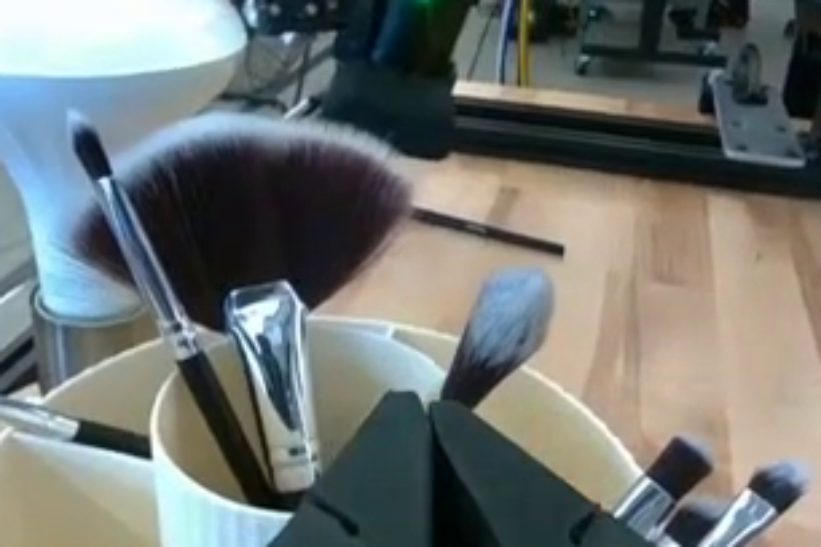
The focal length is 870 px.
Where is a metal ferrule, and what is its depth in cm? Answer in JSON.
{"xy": [261, 307], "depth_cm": 18.5}
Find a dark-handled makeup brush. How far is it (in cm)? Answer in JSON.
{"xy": [505, 328], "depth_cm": 13.1}
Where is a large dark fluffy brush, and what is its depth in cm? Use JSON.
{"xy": [275, 199], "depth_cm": 18.7}
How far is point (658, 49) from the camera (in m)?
3.522
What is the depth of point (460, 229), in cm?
50.9
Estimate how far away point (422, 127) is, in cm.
44.2
